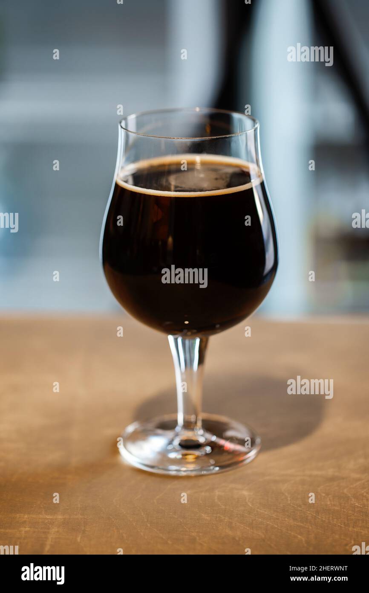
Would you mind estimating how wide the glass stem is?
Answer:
Around 1.2 centimeters across.
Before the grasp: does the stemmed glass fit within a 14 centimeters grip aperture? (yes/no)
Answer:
Yes.
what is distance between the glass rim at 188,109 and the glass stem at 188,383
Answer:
About 13.1 centimeters apart.
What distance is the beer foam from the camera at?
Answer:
Roughly 48.6 centimeters.
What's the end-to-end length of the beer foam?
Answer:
It comes to about 6.5 centimeters.
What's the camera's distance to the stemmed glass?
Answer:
The camera is 47.2 centimeters from the stemmed glass.
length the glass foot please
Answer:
Estimated 6.6 centimeters.
